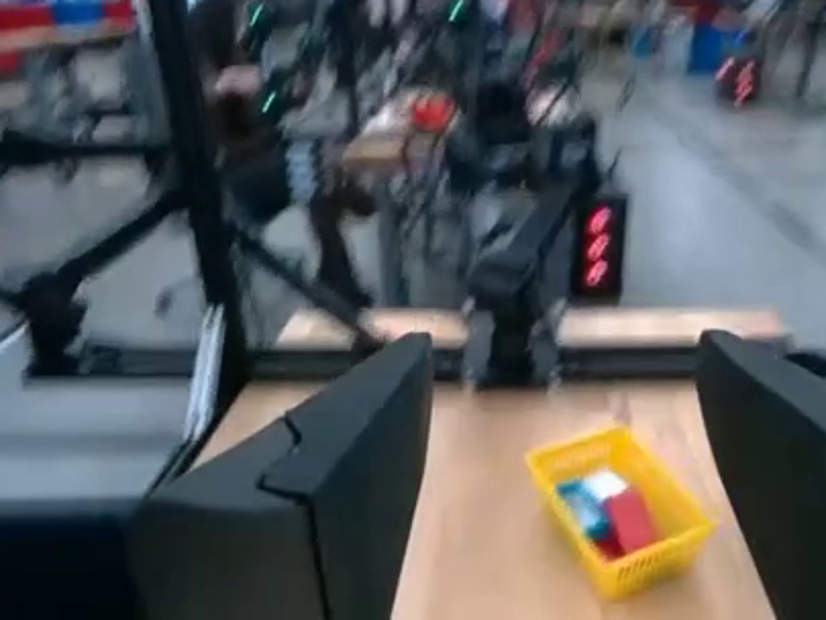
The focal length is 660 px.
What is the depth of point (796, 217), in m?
4.06
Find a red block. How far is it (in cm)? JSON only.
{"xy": [625, 506], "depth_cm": 59.7}
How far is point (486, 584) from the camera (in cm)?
57.4
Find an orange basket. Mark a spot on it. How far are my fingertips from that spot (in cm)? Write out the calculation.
Where the fingertips would meet: pixel (576, 363), depth ≈ 10.9 cm
Orange basket: pixel (606, 449), depth ≈ 67.8 cm
Forward = object depth - fingertip depth = 67.8 - 10.9 = 56.9 cm
Right of the fingertips ≈ 8.6 cm
Down from the fingertips ≈ 18.5 cm
Total distance = √(forward² + right² + down²) = √(56.9² + 8.6² + 18.5²) = 60.4 cm
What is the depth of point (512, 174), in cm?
61.1
